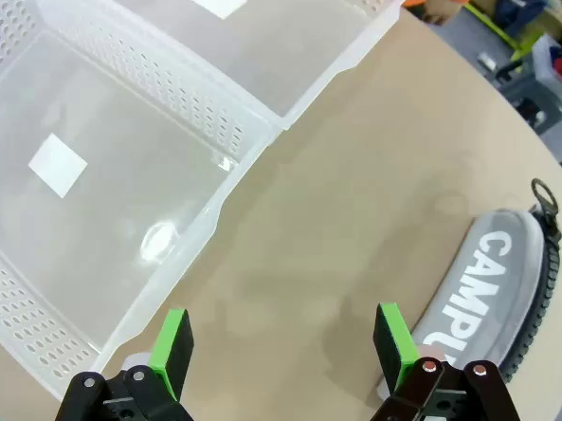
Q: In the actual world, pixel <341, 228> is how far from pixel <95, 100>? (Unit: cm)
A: Around 23.5 centimetres.
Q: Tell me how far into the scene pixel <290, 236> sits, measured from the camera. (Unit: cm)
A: I'd say 26.6 centimetres.
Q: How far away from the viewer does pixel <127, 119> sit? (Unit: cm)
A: Close to 25.6 centimetres.
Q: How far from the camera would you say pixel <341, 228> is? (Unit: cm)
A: About 27.3 centimetres from the camera.
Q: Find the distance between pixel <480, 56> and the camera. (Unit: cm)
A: Estimated at 142.4 centimetres.
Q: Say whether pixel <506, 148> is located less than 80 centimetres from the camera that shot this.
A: yes
